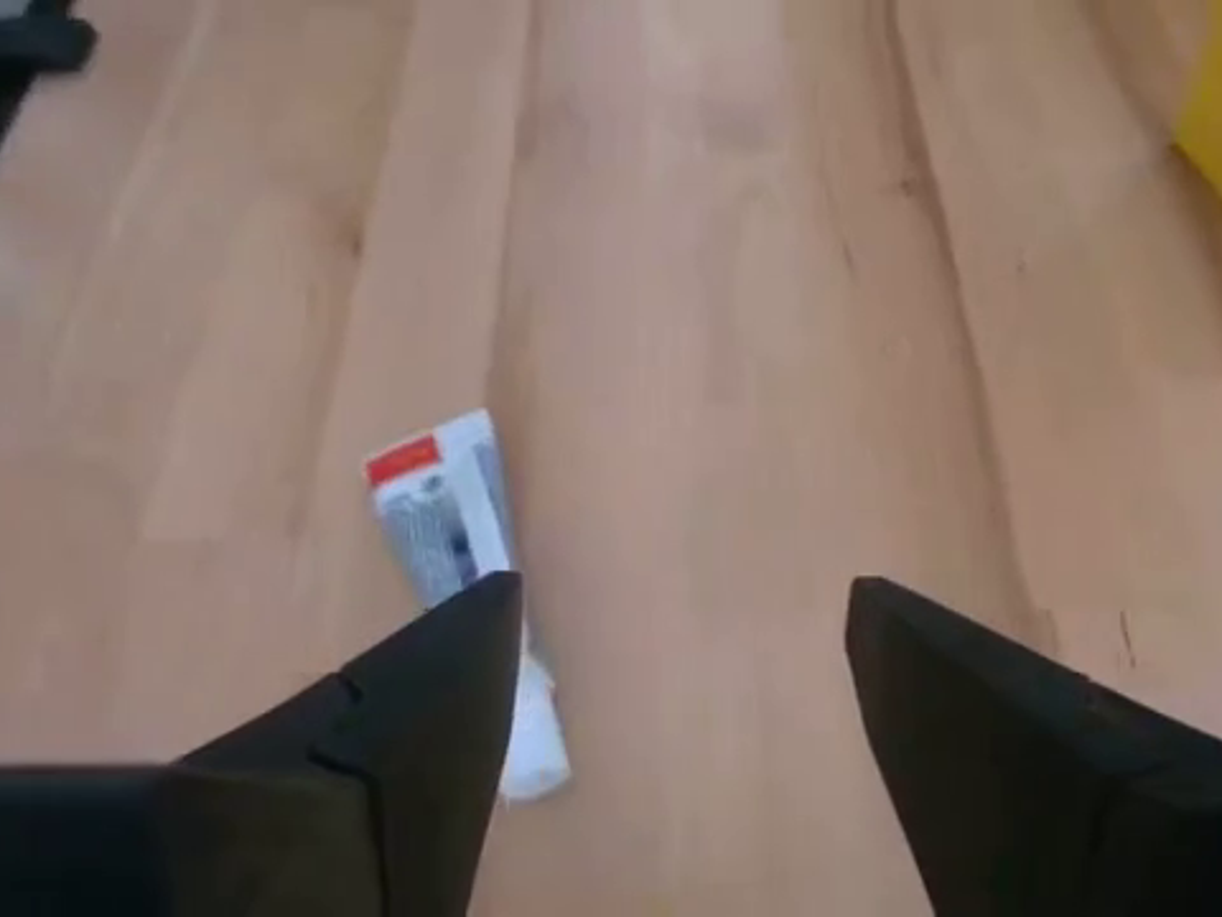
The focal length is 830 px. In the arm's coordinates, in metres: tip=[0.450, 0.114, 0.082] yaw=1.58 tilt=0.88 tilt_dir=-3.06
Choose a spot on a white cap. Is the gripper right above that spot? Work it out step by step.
White cap: at (538, 760)
Where the gripper would land: (705, 743)
Gap right in the picture ≈ -0.038 m
Gap up in the picture ≈ -0.004 m
Picture right, in the arm's axes = (cos(yaw), sin(yaw)) = (cos(1.58), sin(1.58)) = (-0.009, 1.000)
Picture up, in the arm's axes = (-sin(yaw), cos(yaw)) = (-1.000, -0.009)
Move = gap right × picture right + gap up × picture up = -0.038 × (-0.009, 1.000) + (-0.004) × (-1.000, -0.009) = (0.004, -0.038) m
New position = tip + move = (0.450, 0.114) + (0.004, -0.038) = (0.454, 0.076) m
Length of the move = √(0.004² + (-0.038)²) = 0.038 m
Lined up (within 0.02 m)? 0.038 ≥ 0.02, so no
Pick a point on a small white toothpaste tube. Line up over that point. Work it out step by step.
Small white toothpaste tube: at (436, 480)
Where the gripper would land: (705, 743)
Gap right in the picture ≈ -0.066 m
Gap up in the picture ≈ 0.065 m
Picture right, in the arm's axes = (cos(yaw), sin(yaw)) = (cos(1.58), sin(1.58)) = (-0.009, 1.000)
Picture up, in the arm's axes = (-sin(yaw), cos(yaw)) = (-1.000, -0.009)
Move = gap right × picture right + gap up × picture up = -0.066 × (-0.009, 1.000) + 0.065 × (-1.000, -0.009) = (-0.064, -0.067) m
New position = tip + move = (0.450, 0.114) + (-0.064, -0.067) = (0.386, 0.047) m
Length of the move = √((-0.064)² + (-0.067)²) = 0.093 m
Lined up before the move (within 0.02 m)? 0.093 ≥ 0.02, so no
